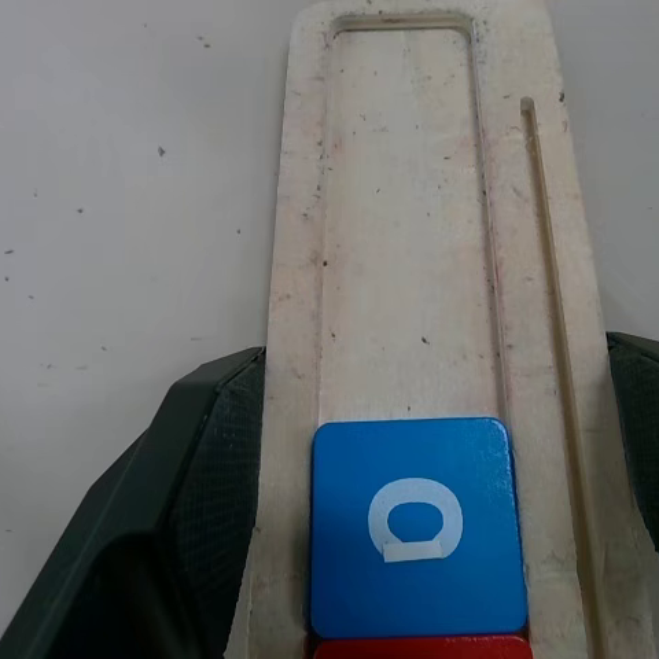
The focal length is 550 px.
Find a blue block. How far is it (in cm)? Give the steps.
Pixel: (405, 566)
Opposite edges: (312, 531), (516, 524)
Span in pixels = √((516 − 312)² + (531 − 524)²) = 204 px
Physical span ≈ 3.2 cm
Distance from the camera = focal length × physical span / span in pixels = 550 × 3.2 / 204 = 8.6 cm
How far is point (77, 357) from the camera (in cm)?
10.7
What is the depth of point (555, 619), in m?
0.08
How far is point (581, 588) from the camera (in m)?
0.09
